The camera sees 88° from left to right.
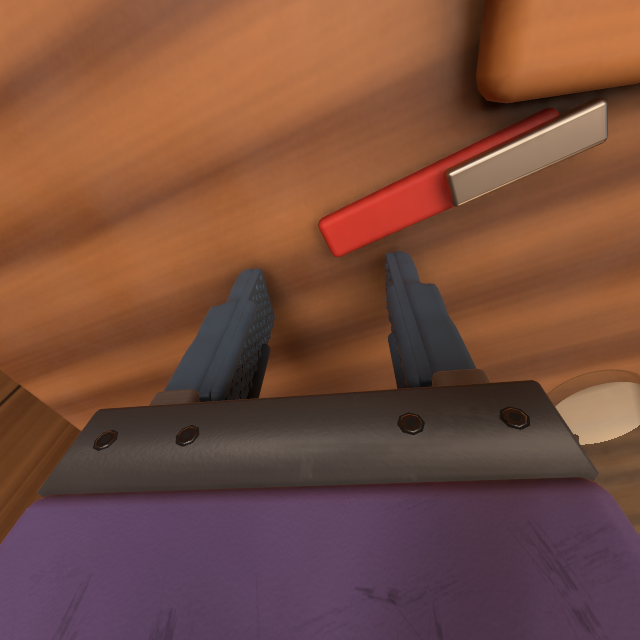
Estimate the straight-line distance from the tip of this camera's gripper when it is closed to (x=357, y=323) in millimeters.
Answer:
29

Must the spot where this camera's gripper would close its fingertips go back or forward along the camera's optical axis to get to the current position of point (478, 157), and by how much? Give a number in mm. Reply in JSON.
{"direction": "back", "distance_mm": 41}

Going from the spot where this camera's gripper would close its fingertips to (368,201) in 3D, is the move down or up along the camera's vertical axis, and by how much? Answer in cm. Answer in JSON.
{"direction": "up", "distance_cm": 3.1}

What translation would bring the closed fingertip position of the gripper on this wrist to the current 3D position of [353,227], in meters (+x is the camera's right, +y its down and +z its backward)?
(0.011, -0.022, 0.020)

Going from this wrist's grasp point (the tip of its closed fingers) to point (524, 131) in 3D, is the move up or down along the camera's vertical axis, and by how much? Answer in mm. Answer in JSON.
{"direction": "up", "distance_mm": 49}

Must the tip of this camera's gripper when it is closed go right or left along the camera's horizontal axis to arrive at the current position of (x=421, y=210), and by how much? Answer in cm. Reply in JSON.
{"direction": "right", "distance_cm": 3.6}

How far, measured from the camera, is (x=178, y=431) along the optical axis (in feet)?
0.217

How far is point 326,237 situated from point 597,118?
9.5cm

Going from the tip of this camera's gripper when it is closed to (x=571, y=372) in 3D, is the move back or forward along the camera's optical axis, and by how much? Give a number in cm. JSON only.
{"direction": "forward", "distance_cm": 3.1}

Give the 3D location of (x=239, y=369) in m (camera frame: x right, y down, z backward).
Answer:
(-0.027, 0.016, -0.109)

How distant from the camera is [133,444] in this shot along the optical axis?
0.214ft

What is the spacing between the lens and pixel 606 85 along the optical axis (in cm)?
9.5

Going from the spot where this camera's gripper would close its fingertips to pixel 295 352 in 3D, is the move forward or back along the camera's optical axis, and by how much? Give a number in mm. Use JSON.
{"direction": "forward", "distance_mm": 31}

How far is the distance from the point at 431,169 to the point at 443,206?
0.048 ft

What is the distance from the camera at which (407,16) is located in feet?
0.332

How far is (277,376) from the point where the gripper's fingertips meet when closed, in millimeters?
70

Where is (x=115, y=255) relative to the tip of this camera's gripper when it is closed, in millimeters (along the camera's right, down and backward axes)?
(-98, -15, 0)

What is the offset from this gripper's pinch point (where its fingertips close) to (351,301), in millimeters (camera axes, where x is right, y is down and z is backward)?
(13, 6, -10)

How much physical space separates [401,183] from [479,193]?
0.091ft

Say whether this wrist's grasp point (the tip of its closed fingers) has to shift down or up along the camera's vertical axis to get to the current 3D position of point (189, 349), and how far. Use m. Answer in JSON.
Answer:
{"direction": "down", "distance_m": 0.024}
